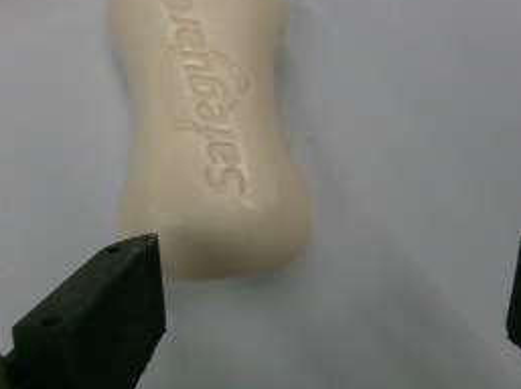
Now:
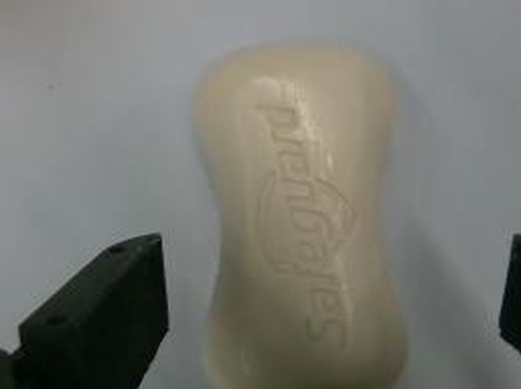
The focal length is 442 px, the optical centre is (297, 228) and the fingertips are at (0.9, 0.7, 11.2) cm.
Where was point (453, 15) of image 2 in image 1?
out of view
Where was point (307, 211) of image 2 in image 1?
[204, 77]
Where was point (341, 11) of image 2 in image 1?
out of view
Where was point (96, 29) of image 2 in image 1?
out of view
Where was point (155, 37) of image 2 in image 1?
out of view
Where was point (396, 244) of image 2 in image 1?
[301, 143]
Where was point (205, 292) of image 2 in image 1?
[119, 169]
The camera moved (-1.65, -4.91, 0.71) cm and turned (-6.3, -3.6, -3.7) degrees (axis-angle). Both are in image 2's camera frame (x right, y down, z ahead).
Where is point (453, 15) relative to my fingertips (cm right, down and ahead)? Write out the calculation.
In image 1: out of view, so can't triangulate
Depth ≈ 13.7 cm
Right of the camera = (x - centre x) * depth / focal length = (453 - 297) * 13.7 / 442 = 4.8 cm
Down from the camera = (y - centre y) * depth / focal length = (15 - 228) * 13.7 / 442 = -6.6 cm
Offset = (right, down, depth) - fingertips = (4.8, -6.6, 13.7) - (0.9, 0.7, 11.2) = (3.9, -7.3, 2.5) cm
Would closing now pinch that exact spot? no
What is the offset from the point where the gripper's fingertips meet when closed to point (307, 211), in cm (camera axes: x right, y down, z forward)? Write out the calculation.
In image 1: (204, 77)
Lens distortion: small
With the camera's turn undone = (204, 77) rotated by (6.3, 3.6, 3.7) degrees = (241, 17)
Parallax in y = 17 - 211 = -194 px
Pixels from centre = 17 - 228 = -211 px
Depth = (focal length * move down - pixels from centre * move ahead) / parallax = (442 * (-4.91) - (-211) * 0.71) / (-194) = (-2170.22 - (-149.81)) / (-194) = -2020.41 / (-194) = 10.4 cm
Right of the camera = (x - centre x) * depth / focal length = (307 - 297) * 10.4 / 442 = 0.2 cm
Down from the camera = (y - centre y) * depth / focal length = (211 - 228) * 10.4 / 442 = -0.4 cm
Offset = (right, down, depth) - fingertips = (0.2, -0.4, 10.4) - (0.9, 0.7, 11.2) = (-0.7, -1.1, -0.8) cm
Would closing now pinch that exact spot? maybe
